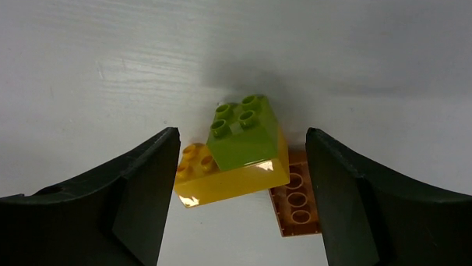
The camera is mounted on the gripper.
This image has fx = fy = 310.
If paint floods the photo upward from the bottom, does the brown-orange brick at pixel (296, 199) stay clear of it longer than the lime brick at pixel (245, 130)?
No
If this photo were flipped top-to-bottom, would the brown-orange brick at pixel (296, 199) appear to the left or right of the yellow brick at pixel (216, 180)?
Right
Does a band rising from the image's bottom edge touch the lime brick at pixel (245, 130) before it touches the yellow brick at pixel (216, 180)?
No
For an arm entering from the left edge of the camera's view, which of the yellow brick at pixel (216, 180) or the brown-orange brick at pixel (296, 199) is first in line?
The yellow brick
